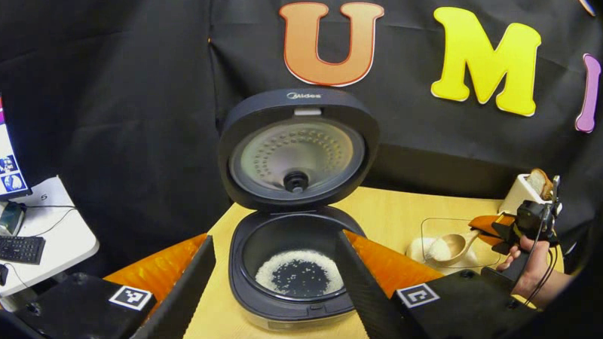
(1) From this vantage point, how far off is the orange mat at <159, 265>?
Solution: About 99mm
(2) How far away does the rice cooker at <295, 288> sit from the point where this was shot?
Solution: About 355mm
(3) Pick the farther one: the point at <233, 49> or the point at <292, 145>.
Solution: The point at <233, 49>
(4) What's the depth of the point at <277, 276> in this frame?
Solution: About 374mm
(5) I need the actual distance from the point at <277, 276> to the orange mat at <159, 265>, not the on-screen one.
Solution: About 317mm
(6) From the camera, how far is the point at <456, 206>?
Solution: About 628mm
